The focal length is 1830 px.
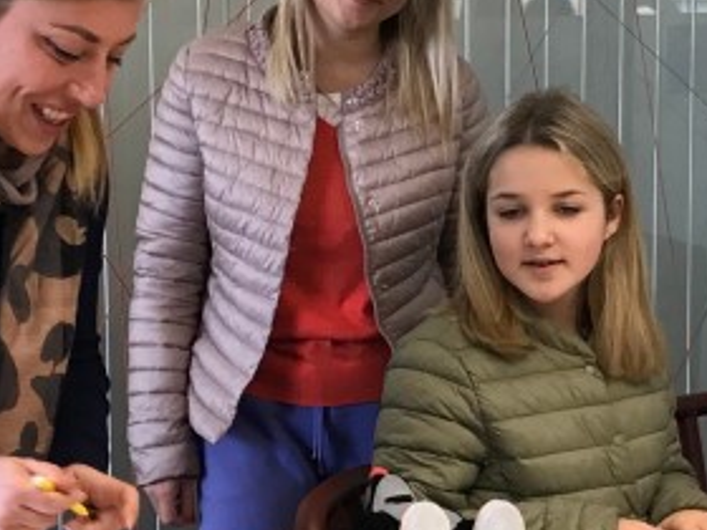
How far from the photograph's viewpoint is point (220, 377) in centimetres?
243

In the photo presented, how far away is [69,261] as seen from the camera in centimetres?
189

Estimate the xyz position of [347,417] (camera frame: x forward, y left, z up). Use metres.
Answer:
(2.45, 0.01, -0.20)

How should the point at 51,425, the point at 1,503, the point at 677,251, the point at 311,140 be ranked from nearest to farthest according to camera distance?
the point at 1,503 → the point at 51,425 → the point at 311,140 → the point at 677,251

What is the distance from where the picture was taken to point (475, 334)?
220cm

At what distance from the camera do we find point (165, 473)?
2518mm

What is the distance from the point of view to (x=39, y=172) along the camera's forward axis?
187 centimetres

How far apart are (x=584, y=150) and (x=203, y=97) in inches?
20.3

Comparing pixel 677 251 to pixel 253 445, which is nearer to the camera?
pixel 253 445

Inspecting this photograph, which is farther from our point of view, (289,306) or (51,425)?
(289,306)

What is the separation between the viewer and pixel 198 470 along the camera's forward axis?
2.56m

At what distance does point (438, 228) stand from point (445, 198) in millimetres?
42

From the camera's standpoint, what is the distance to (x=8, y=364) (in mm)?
1867

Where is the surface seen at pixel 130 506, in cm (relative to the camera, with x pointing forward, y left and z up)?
(160, 19, -21)

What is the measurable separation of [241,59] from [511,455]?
0.67 m

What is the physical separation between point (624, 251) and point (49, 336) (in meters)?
0.78

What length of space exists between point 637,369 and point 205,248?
0.62m

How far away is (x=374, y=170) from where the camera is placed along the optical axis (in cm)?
242

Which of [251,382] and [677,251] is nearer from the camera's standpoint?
[251,382]

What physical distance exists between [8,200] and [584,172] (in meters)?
0.79

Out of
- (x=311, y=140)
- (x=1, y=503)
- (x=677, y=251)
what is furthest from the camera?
(x=677, y=251)

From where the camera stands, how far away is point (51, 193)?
6.16 feet

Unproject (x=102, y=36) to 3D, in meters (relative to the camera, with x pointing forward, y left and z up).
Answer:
(1.71, 0.23, 0.21)
